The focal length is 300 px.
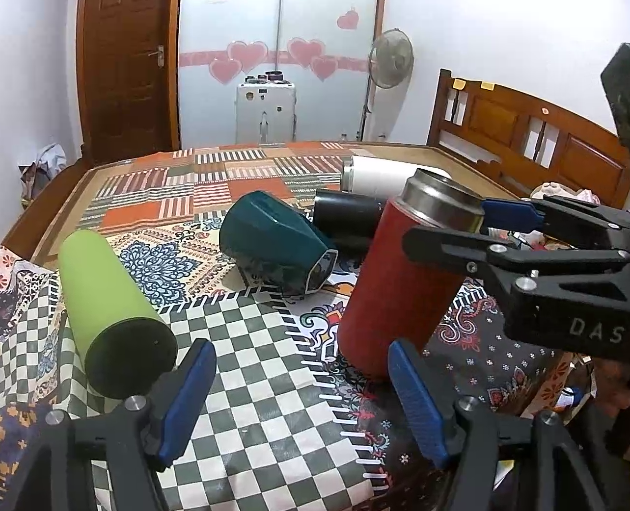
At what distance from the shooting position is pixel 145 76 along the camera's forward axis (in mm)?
1943

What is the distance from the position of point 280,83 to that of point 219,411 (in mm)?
1914

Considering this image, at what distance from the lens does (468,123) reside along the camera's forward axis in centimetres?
142.0

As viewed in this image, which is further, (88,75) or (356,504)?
(88,75)

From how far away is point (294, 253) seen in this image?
0.234 m

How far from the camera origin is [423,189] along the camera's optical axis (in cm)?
14.3

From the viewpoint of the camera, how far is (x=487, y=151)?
1.359m

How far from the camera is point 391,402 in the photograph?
179mm

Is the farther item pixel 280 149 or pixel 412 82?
pixel 412 82

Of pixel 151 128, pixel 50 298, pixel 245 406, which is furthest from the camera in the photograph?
pixel 151 128

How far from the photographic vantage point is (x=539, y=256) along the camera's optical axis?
0.085m

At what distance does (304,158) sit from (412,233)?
1.145 meters

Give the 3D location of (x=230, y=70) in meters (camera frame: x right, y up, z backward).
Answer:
(-0.575, 1.300, -1.767)

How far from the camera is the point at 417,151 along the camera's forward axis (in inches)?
62.45

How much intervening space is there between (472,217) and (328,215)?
161mm

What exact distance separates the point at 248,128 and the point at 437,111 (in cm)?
118.0

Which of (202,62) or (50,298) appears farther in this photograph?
(202,62)

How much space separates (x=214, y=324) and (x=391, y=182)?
24.1cm

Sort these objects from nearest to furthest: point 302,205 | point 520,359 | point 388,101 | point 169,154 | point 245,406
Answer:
point 245,406 < point 520,359 < point 302,205 < point 169,154 < point 388,101

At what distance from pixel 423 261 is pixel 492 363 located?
148mm

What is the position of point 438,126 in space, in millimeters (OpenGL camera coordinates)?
(770, 807, -1647)

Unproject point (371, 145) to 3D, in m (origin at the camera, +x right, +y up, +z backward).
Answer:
(0.303, 0.585, -1.518)

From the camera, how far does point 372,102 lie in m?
2.099
